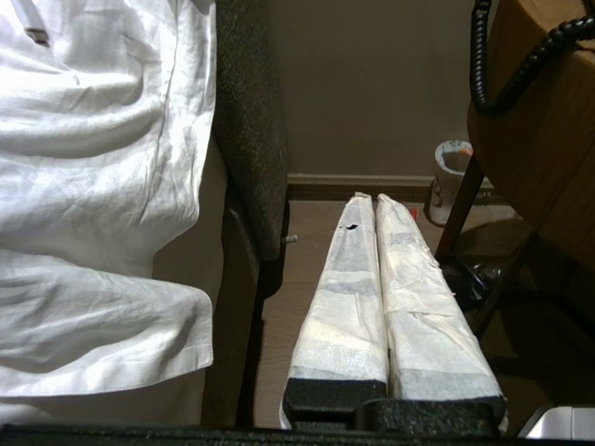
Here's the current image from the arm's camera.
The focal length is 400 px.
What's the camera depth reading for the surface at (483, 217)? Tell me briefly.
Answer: Somewhere near 91.6 cm.
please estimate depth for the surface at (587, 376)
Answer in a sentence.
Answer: I'd say 66.8 cm.
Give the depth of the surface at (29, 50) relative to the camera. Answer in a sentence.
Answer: I'd estimate 25.7 cm.
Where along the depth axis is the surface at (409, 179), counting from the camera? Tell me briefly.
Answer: 94.1 cm, roughly.
